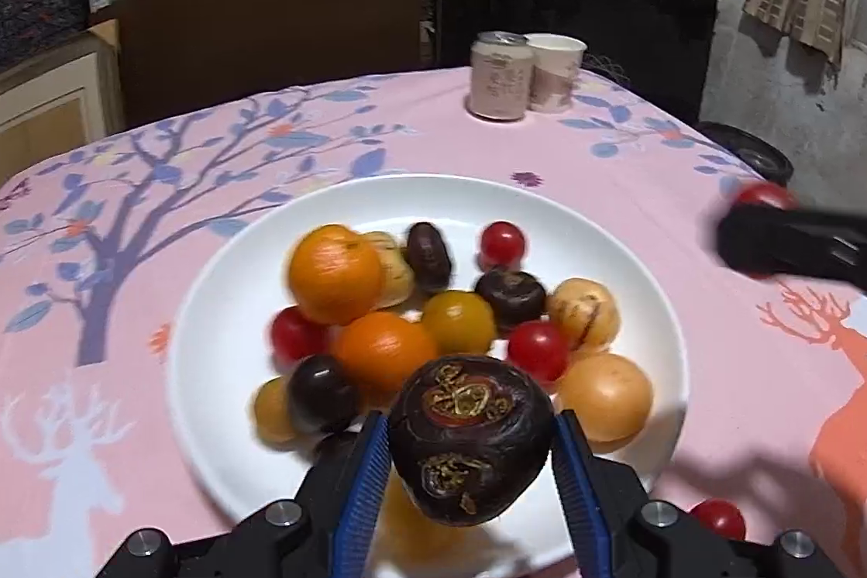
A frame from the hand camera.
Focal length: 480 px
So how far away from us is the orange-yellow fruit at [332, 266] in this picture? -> 19.6 centimeters.
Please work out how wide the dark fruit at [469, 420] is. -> 4.1 centimeters.
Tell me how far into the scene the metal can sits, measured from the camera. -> 45.8 centimeters.
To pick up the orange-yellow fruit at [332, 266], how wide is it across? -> 4.2 centimeters.
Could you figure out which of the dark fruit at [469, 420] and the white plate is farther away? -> The white plate.
